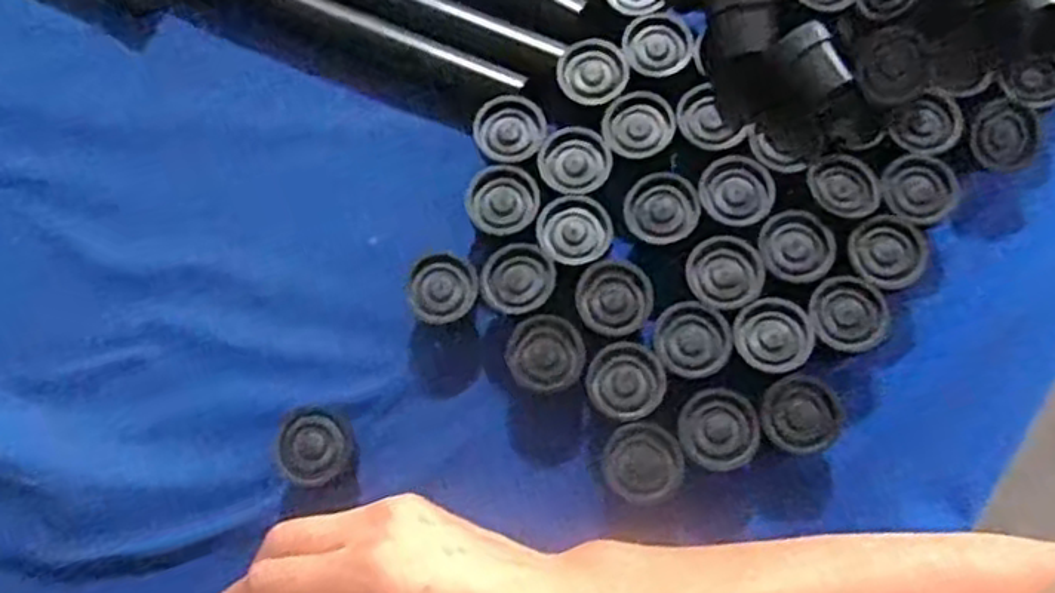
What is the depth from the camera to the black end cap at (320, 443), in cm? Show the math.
Opposite edges: (315, 407), (315, 488)
Physical size across the line of sight ≈ 3.7 cm
Apparent size = 488 - 407 = 81 px
Focal length ≈ 910 px
Depth = focal length * physical size / apparent size = 910 * 3.7 / 81 = 41.6 cm
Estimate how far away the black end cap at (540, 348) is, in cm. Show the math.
Opposite edges: (504, 354), (587, 353)
Physical size across the line of sight ≈ 3.9 cm
Apparent size = sqrt((587 - 504)^2 + (354 - 353)^2) = 83 px
Depth = focal length * physical size / apparent size = 910 * 3.9 / 83 = 42.8 cm
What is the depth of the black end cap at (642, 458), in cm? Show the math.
Opposite edges: (600, 463), (685, 463)
Physical size across the line of sight ≈ 3.8 cm
Apparent size = 685 - 600 = 85 px
Depth = focal length * physical size / apparent size = 910 * 3.8 / 85 = 40.7 cm
